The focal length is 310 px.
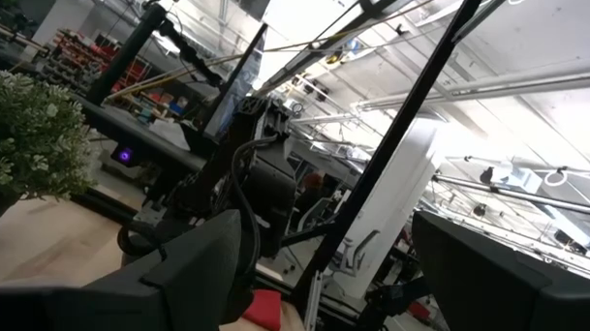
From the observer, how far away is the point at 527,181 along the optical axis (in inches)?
163.09

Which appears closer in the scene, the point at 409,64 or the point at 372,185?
the point at 372,185

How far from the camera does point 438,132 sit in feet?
13.660

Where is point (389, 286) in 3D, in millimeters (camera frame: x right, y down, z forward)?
(264, 338, 863)

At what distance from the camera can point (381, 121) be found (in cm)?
518.6

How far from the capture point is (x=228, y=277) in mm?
92

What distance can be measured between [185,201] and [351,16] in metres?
2.172

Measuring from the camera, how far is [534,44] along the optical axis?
2.628m

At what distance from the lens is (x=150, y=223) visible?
762 mm

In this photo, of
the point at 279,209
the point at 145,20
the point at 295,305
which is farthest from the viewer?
the point at 145,20

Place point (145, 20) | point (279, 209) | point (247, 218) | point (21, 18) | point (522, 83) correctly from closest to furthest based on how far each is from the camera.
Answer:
point (247, 218) < point (279, 209) < point (145, 20) < point (522, 83) < point (21, 18)

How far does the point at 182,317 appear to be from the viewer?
65 millimetres

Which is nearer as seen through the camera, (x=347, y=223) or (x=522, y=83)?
(x=347, y=223)

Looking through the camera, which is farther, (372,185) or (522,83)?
(522,83)

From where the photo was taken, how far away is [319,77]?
550.0 cm

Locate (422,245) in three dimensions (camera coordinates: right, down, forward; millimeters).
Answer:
(40, 25, 98)

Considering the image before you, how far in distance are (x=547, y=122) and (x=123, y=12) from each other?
560.6 cm

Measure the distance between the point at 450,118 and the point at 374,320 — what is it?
13.288ft

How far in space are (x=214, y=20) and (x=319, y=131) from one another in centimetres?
242.8

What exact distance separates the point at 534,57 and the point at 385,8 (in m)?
1.658

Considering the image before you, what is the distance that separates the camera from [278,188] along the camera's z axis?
33.8cm

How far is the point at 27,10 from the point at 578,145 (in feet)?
22.577

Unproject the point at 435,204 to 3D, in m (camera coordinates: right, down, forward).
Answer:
(2.422, 0.676, 5.353)
